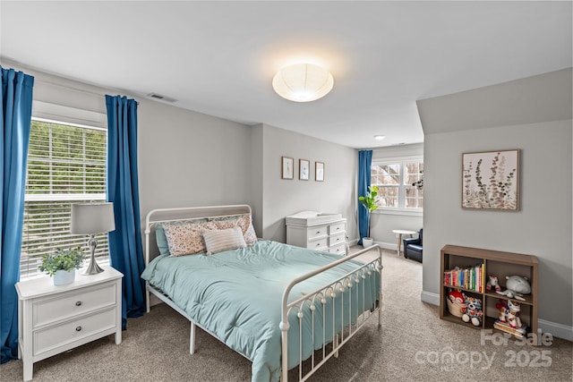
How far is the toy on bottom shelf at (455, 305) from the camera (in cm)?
287.9
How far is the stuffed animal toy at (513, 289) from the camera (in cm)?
256.7
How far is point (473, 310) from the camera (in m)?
2.74
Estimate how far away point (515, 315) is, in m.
2.55
